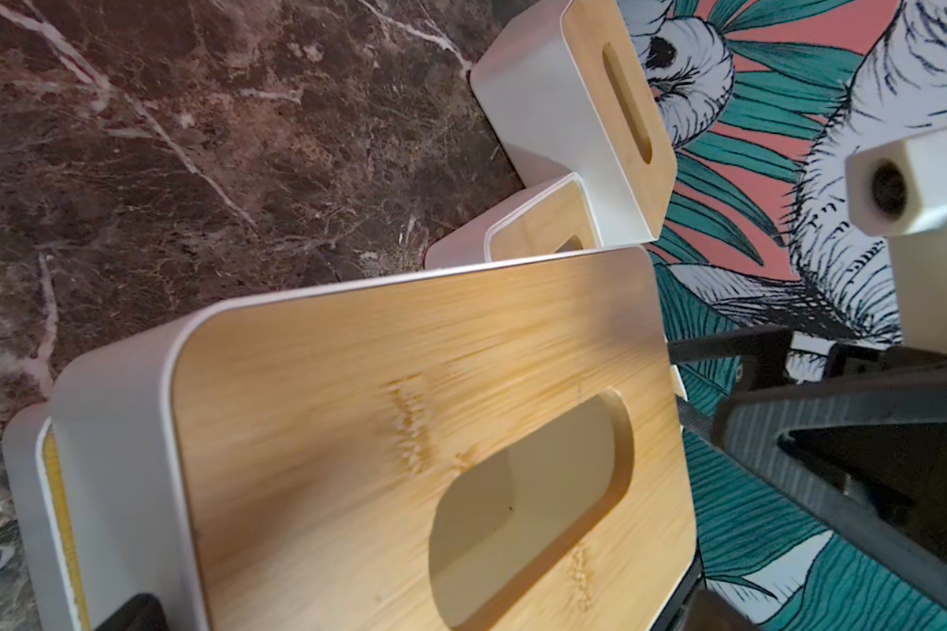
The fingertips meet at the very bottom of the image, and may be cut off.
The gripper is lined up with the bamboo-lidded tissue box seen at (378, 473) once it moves 0.9 cm left and 1.2 cm up.
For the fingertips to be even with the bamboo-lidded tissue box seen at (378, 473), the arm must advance 2.2 cm.
